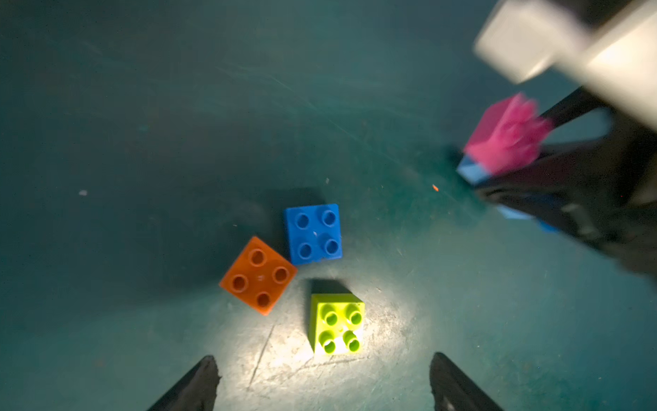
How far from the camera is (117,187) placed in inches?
4.94

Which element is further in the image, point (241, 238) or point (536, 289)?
point (536, 289)

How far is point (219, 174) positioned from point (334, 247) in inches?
3.13

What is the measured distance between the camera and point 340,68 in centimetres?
16.0

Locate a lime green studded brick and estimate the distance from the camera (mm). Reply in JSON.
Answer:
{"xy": [337, 323], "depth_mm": 138}

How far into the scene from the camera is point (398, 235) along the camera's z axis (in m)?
0.17

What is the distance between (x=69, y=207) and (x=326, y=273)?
14.4cm

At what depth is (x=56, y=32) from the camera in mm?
119

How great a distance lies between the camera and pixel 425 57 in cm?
17.8

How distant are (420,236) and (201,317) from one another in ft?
0.51

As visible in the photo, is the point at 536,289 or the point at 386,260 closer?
the point at 386,260

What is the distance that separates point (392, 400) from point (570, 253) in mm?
211

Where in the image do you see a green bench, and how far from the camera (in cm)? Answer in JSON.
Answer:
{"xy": [136, 122], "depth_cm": 12.8}

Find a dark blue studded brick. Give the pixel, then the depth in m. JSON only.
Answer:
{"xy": [313, 234], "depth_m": 0.137}

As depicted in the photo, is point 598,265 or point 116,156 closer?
point 116,156

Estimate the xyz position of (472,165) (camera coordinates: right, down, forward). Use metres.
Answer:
(0.096, -0.025, 0.162)

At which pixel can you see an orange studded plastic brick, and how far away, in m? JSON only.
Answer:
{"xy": [258, 276], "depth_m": 0.128}

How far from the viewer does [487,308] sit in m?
0.20

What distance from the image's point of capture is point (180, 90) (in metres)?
0.13

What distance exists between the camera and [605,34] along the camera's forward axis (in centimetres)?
7.1

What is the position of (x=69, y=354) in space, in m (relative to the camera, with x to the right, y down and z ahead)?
(-0.138, 0.074, 0.119)
